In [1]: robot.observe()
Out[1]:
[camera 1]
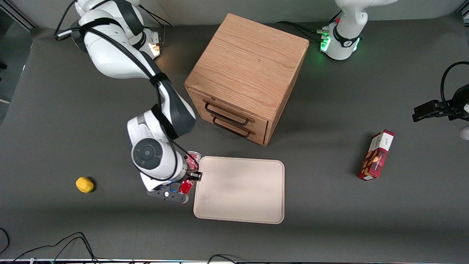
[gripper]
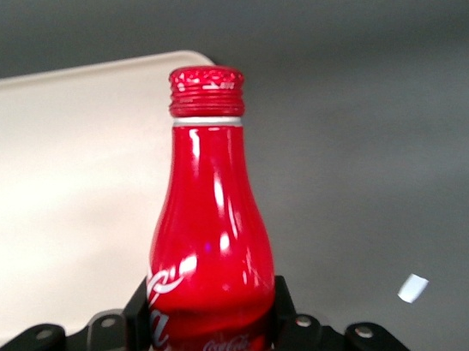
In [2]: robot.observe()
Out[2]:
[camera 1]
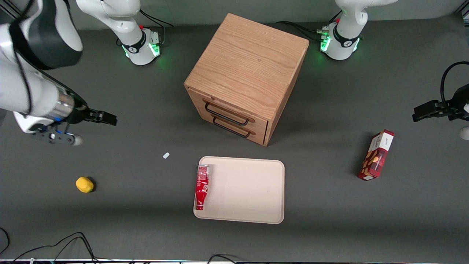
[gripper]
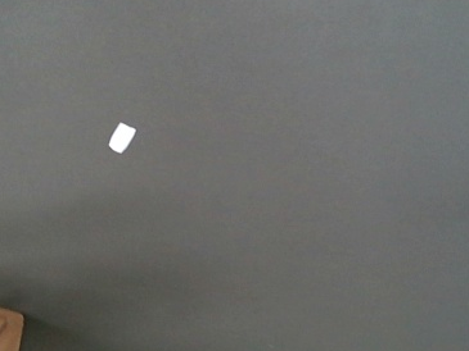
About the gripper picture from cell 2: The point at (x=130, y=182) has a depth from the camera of 50.8 cm.
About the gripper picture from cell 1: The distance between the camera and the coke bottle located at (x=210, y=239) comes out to 11.9 cm.
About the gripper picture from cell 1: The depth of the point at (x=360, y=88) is 30.7 cm.
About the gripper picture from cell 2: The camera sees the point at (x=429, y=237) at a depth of 54.1 cm.
